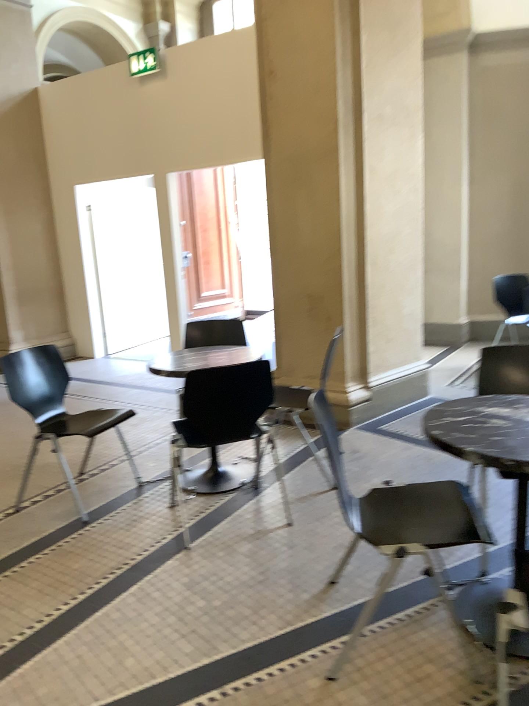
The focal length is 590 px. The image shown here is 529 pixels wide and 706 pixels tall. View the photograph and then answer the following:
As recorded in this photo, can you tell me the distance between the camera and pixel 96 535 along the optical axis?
2.82 m

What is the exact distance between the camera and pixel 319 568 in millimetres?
2400

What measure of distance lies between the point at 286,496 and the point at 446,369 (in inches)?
96.9

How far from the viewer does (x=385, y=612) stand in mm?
2117

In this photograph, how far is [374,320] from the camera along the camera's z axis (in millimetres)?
4242

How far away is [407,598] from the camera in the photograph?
86.3 inches

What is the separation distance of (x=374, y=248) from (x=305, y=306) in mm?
629

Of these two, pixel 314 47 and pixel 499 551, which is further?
pixel 314 47

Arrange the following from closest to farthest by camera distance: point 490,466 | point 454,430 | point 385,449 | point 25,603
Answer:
1. point 490,466
2. point 454,430
3. point 25,603
4. point 385,449

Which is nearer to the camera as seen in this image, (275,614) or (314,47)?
(275,614)

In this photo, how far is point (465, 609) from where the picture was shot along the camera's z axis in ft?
6.89

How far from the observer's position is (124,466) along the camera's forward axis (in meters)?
3.61

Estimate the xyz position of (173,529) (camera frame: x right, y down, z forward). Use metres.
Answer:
(-0.44, 0.85, 2.81)

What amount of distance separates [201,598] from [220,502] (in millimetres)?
815

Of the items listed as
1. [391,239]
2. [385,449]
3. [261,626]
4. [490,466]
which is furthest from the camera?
[391,239]

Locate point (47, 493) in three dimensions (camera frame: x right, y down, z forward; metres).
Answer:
(-1.23, 0.80, 3.31)

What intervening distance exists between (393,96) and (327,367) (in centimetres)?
193

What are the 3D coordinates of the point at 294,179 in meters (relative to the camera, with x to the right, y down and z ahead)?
(0.20, -1.18, 4.04)

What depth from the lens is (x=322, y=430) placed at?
1841 millimetres

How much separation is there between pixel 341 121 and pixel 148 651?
3211mm

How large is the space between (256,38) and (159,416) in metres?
2.79

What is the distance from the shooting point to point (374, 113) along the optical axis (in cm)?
397

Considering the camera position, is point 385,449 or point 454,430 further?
point 385,449
